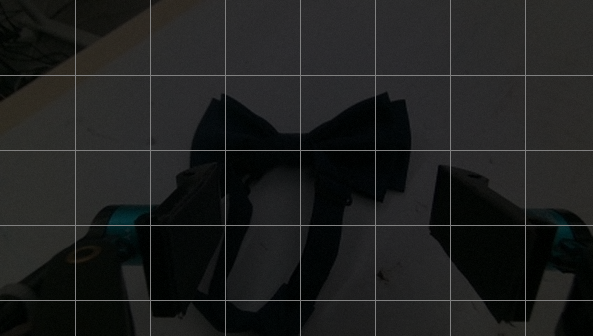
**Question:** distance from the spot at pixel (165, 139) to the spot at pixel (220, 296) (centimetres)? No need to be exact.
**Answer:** I'd say 11 cm.

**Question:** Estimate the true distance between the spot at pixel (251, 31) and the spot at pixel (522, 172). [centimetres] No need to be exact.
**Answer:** Around 20 cm.

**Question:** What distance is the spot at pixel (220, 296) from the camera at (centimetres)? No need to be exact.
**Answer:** It's about 14 cm away.

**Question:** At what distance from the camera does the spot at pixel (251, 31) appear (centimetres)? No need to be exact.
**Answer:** Its depth is about 24 cm.

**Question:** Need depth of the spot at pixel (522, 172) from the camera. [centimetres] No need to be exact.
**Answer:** Its depth is about 16 cm.

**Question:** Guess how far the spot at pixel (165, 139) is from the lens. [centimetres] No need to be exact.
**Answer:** Estimated at 19 cm.

